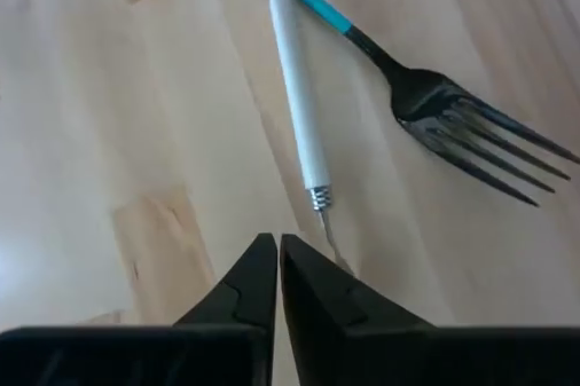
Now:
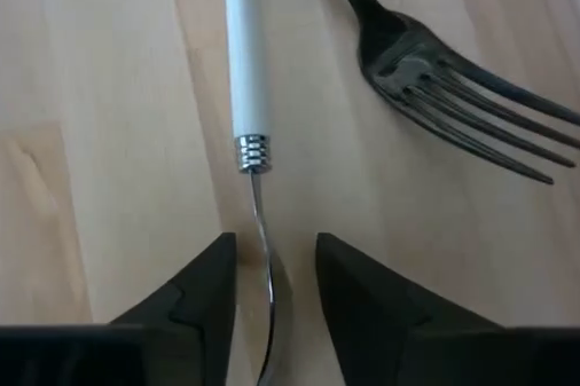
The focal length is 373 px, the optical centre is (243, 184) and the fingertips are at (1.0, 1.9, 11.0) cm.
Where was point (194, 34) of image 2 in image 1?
[264, 100]
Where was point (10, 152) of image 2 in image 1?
[159, 210]
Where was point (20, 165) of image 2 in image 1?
[165, 218]
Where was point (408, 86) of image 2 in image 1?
[432, 127]
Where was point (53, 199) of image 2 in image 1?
[189, 238]
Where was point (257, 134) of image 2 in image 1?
[321, 186]
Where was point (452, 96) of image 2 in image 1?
[467, 132]
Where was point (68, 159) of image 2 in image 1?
[195, 210]
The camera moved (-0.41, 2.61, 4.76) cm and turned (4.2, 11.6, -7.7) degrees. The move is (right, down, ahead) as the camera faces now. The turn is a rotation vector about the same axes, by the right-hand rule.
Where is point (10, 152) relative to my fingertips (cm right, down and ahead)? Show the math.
Same point in image 1: (159, 210)
Lens distortion: small
With the camera's turn undone = (159, 210) rotated by (-4.2, -11.6, 7.7) degrees = (69, 223)
Disparity in y = 223 - 152 = 71 px
Pixels from centre = 223 - 184 = 39 px
Depth = (focal length * move down - pixels from centre * move ahead) / disparity = (373 * 2.61 - 39 * 4.76) / 71 = (973.53 - 185.64) / 71 = 787.89 / 71 = 11.1 cm
Right of the camera = (x - centre x) * depth / focal length = (10 - 243) * 11.1 / 373 = -6.9 cm
Down from the camera = (y - centre y) * depth / focal length = (152 - 184) * 11.1 / 373 = -1.0 cm
Offset = (right, down, depth) - fingertips = (-6.9, -1.0, 11.1) - (1.0, 1.9, 11.0) = (-7.9, -2.9, 0.1) cm
Between the fingers? no
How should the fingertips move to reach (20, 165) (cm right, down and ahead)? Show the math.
Same point in image 1: (165, 218)
Lens distortion: small
With the camera's turn undone = (165, 218) rotated by (-4.2, -11.6, 7.7) degrees = (74, 232)
Disparity in y = 232 - 165 = 67 px
Pixels from centre = 232 - 184 = 48 px
Depth = (focal length * move down - pixels from centre * move ahead) / disparity = (373 * 2.61 - 48 * 4.76) / 67 = (973.53 - 228.48) / 67 = 745.05 / 67 = 11.1 cm
Right of the camera = (x - centre x) * depth / focal length = (20 - 243) * 11.1 / 373 = -6.6 cm
Down from the camera = (y - centre y) * depth / focal length = (165 - 184) * 11.1 / 373 = -0.6 cm
Offset = (right, down, depth) - fingertips = (-6.6, -0.6, 11.1) - (1.0, 1.9, 11.0) = (-7.6, -2.5, 0.1) cm
Between the fingers? no
